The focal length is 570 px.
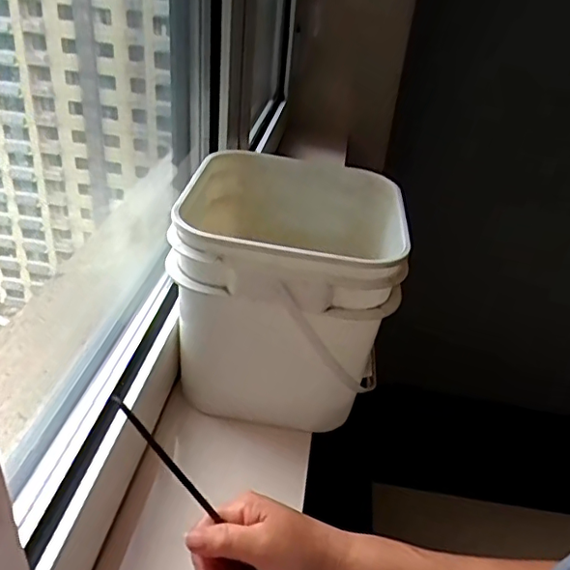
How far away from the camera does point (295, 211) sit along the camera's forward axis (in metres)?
0.625

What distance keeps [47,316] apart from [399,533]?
132.4cm

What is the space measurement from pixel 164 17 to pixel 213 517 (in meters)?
0.510

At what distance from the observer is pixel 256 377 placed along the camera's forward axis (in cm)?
51.6

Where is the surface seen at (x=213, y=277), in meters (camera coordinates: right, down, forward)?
(-0.058, -0.006, 0.461)

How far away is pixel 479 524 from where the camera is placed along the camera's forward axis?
162.7 cm

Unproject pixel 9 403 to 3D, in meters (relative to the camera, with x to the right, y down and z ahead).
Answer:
(-0.272, 0.117, 0.558)

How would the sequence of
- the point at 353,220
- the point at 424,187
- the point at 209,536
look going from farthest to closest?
the point at 424,187
the point at 353,220
the point at 209,536

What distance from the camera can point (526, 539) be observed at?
1.601m

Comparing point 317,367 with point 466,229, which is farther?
point 466,229

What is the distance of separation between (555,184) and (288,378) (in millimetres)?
764

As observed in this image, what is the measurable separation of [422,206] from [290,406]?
2.540ft

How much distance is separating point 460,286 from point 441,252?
0.161 m

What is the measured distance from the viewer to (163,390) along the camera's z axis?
0.561 m

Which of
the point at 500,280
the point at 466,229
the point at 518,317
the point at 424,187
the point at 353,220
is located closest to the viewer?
the point at 353,220

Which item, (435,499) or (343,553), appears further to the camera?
(435,499)

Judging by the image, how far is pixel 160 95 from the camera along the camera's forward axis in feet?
2.138

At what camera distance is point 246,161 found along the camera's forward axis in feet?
1.983

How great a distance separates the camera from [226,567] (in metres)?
0.384

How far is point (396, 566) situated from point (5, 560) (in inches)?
9.64

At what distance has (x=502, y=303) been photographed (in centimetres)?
157.1

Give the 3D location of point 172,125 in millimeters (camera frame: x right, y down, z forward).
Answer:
(-132, -187, 663)

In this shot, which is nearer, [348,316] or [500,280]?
[348,316]
